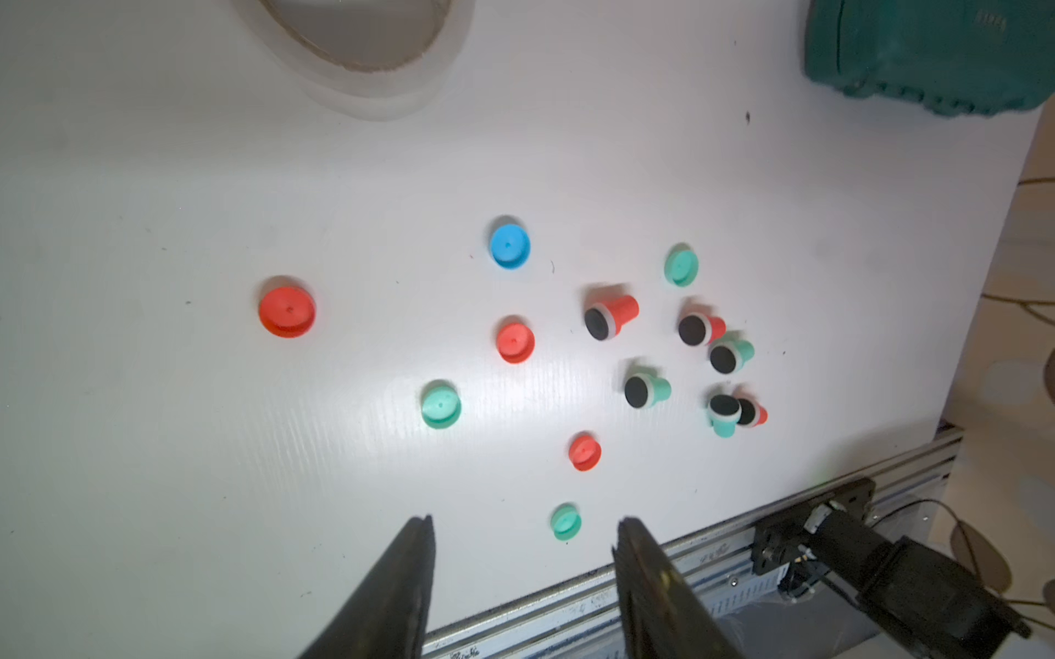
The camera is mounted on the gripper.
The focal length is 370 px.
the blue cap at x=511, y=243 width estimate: 26mm
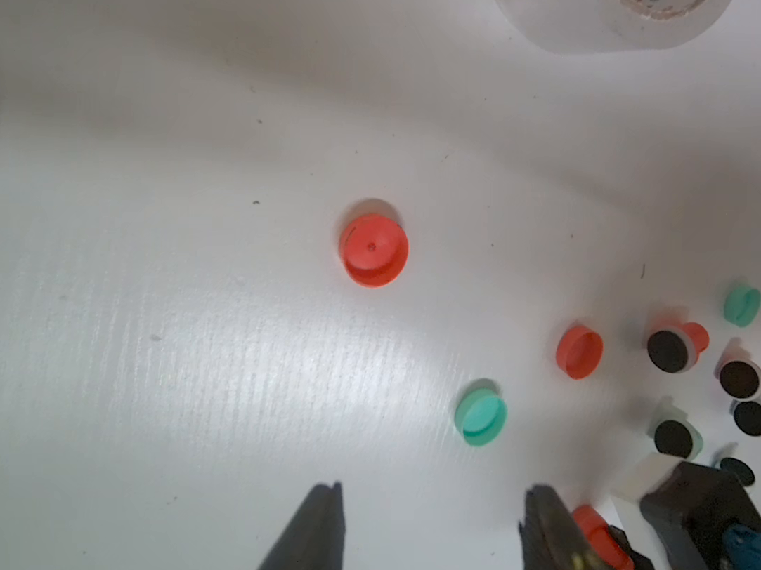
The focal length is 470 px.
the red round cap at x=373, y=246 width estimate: 26mm
